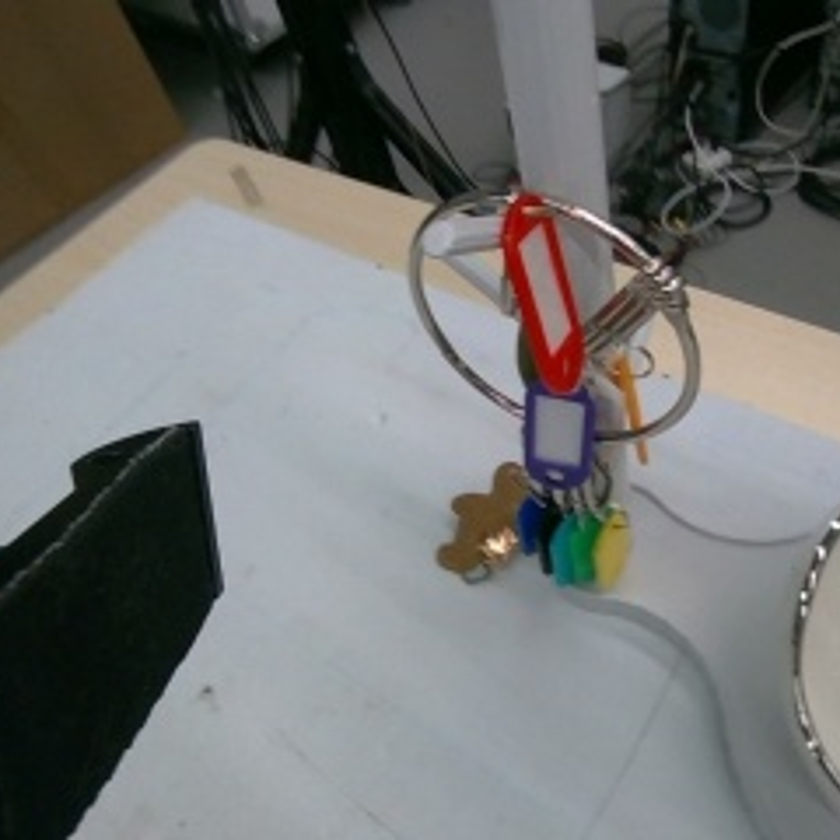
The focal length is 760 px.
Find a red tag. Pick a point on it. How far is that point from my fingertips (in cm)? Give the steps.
Where the fingertips would meet: pixel (553, 463), depth ≈ 11.2 cm
Red tag: pixel (533, 236), depth ≈ 16.4 cm
Forward = object depth − fingertip depth = 16.4 − 11.2 = 5.2 cm
Right of the fingertips ≈ 0.0 cm
Down from the fingertips ≈ -4.6 cm
Distance = √(forward² + right² + down²) = √(5.2² + 0.0² + (-4.6)²) = 6.9 cm
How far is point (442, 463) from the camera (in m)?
0.381
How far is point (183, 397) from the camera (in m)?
0.442
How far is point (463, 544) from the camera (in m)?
0.343
